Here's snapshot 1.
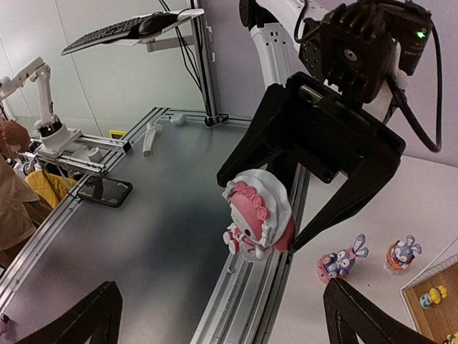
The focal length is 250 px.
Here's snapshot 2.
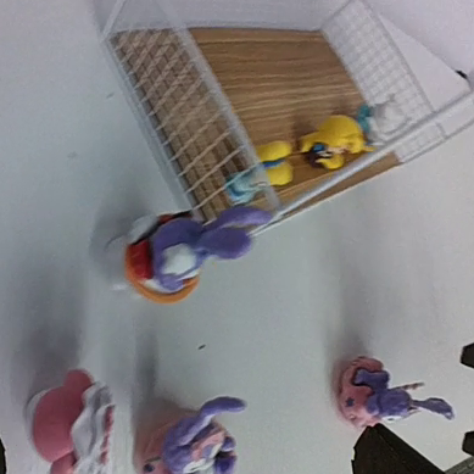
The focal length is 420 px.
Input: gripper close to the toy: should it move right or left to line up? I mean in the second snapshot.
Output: left
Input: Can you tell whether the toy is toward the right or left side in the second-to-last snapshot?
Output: right
